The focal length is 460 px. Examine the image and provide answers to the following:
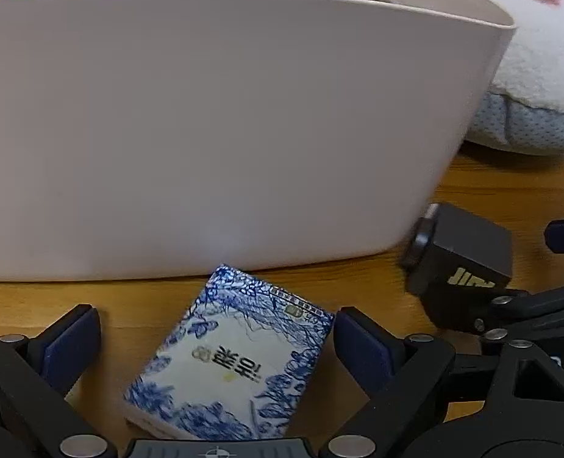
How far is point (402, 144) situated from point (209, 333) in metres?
0.086

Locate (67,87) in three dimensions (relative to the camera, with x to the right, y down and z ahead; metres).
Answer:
(-0.050, -0.033, 0.095)

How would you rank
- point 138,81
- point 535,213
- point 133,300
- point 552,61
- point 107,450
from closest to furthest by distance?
point 107,450 < point 138,81 < point 133,300 < point 552,61 < point 535,213

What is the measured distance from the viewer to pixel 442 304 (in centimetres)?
18.2

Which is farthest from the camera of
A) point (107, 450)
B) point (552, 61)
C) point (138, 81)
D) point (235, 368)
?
point (552, 61)

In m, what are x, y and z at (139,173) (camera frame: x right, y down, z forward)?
(-0.040, -0.015, 0.123)

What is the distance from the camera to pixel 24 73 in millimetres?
88

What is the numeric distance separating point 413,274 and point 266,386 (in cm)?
8.8

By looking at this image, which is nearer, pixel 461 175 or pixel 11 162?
pixel 11 162

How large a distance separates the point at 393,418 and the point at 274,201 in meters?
0.089

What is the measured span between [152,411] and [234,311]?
0.140 ft

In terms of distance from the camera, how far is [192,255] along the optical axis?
15.9 centimetres

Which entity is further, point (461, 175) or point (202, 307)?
point (461, 175)

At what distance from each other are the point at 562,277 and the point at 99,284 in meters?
0.241

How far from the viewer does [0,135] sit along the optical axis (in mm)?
99

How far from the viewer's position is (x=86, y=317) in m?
0.126

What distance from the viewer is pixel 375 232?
0.180m

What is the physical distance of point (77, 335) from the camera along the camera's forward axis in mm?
117

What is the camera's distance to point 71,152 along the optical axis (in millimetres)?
110

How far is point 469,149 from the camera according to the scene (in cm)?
30.4

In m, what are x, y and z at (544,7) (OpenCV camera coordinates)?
(0.159, -0.125, 0.212)

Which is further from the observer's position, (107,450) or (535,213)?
(535,213)
